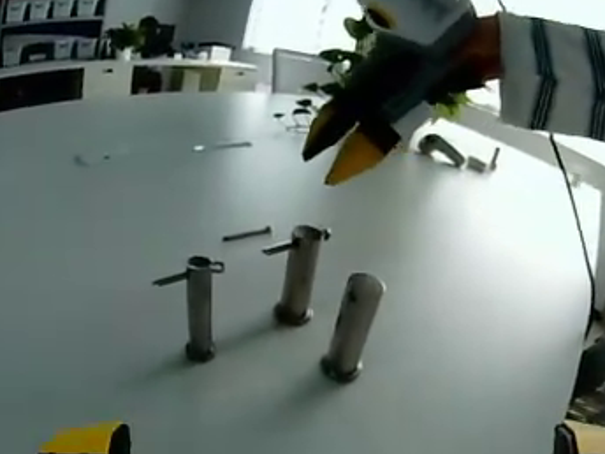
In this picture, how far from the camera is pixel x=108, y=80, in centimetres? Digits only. 243.0
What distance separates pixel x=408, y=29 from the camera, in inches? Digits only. 9.1
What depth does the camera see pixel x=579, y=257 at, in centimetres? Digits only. 49.0
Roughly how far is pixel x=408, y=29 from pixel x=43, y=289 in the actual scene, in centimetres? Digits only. 32.2
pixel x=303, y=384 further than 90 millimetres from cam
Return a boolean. True
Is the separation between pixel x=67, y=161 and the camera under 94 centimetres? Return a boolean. True
